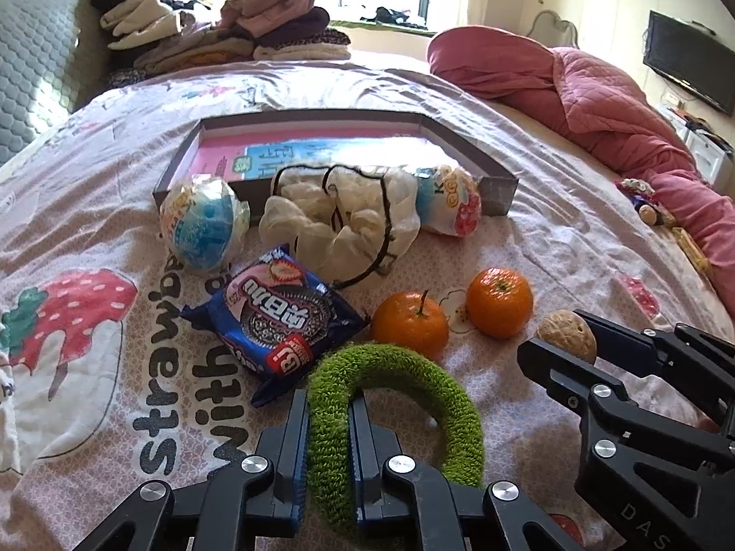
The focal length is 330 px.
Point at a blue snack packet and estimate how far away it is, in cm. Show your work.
Position in the image: (278, 317)
Edge pixels: (232, 351), (321, 281)
Apparent size = sqrt((321 - 232)^2 + (351 - 281)^2) = 113 px
True size: about 5.3 cm
Depth = focal length * true size / apparent size = 330 * 5.3 / 113 = 15.5 cm
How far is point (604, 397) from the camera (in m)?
0.08
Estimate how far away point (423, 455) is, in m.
0.13
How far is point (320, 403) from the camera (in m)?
0.10
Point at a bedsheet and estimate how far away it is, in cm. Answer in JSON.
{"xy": [60, 383], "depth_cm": 13.3}
